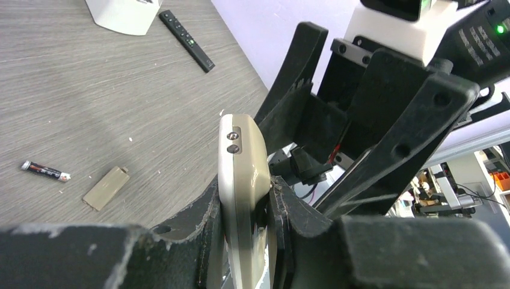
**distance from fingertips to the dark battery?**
About 252 mm straight-line.

